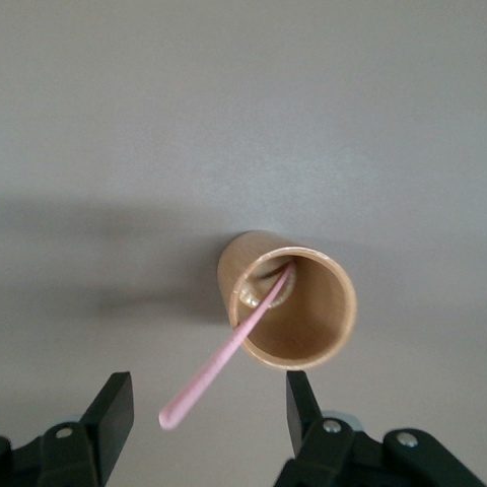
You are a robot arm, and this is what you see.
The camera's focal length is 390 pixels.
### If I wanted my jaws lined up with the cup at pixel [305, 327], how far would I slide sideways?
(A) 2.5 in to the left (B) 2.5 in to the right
(B) 2.5 in to the right

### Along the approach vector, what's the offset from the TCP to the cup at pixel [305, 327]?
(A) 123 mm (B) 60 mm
(A) 123 mm

